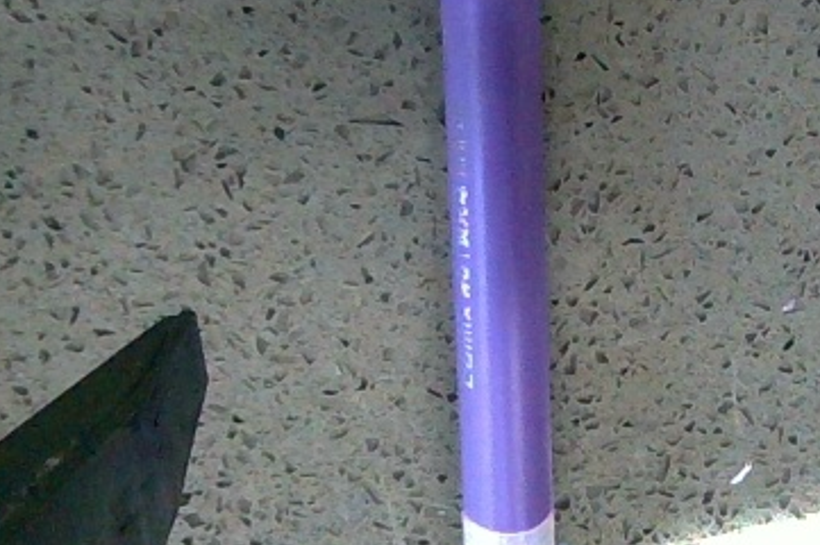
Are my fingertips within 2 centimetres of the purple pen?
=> no
